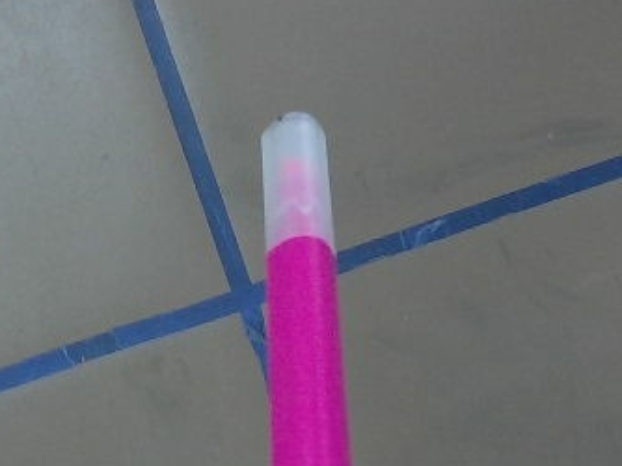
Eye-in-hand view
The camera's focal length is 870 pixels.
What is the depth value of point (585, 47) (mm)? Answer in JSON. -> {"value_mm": 421}
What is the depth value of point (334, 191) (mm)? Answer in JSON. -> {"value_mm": 403}
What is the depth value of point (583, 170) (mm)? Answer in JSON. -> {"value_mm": 414}
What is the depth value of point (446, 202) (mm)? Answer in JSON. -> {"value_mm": 406}
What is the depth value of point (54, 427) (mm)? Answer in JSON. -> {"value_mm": 378}
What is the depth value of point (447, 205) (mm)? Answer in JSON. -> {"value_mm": 406}
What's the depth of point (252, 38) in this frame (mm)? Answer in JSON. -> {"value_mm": 408}
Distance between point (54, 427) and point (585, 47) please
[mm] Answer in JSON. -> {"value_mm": 301}
